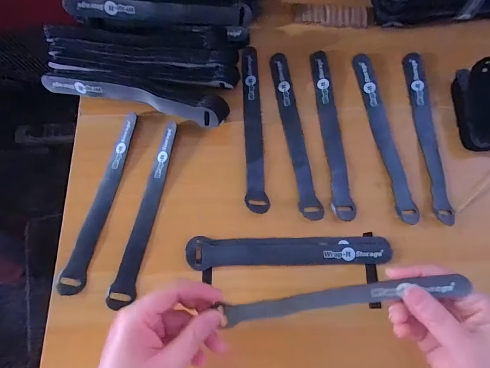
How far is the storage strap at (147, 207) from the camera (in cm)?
31.5
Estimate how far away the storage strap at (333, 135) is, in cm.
33.8
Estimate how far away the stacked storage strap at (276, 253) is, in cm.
29.7
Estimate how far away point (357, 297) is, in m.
0.23
